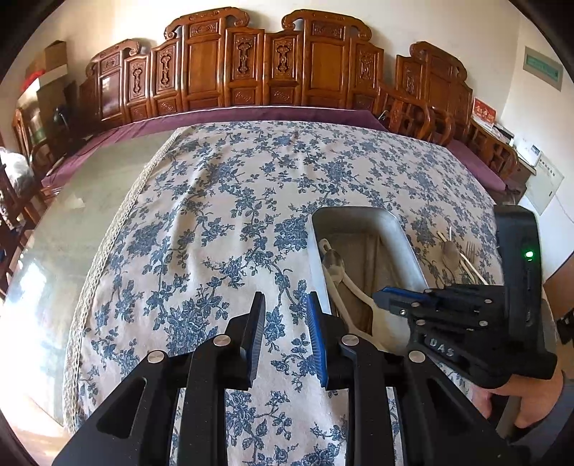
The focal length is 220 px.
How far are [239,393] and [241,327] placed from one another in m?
0.147

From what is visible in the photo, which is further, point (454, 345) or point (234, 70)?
point (234, 70)

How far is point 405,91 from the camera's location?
1006 mm

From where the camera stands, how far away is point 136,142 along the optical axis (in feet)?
1.755

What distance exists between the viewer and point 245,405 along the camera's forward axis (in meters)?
0.174

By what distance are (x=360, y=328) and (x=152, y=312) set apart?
0.251 meters

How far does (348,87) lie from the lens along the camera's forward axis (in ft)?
3.339

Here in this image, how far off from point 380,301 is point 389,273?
0.102 meters

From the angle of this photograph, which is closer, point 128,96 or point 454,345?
point 454,345

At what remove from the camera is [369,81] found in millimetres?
991

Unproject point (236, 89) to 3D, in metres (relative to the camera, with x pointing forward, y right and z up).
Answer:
(1.014, -0.284, 0.882)

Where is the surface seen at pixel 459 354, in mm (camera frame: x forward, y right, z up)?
(87, 102, -65)

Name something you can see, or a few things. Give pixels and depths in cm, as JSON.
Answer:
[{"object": "blue-flowered tablecloth", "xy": [215, 222], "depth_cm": 32.5}, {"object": "metal spoon", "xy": [334, 267], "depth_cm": 26.5}, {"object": "grey tray", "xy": [396, 242], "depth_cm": 27.6}, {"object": "fork", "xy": [471, 249], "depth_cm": 32.2}]

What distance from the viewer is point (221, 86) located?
99.3 centimetres

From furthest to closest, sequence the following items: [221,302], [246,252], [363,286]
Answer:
[246,252] → [363,286] → [221,302]

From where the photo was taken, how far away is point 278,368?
0.660 ft

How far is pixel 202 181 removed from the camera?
15.04 inches

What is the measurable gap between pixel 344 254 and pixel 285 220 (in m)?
0.104
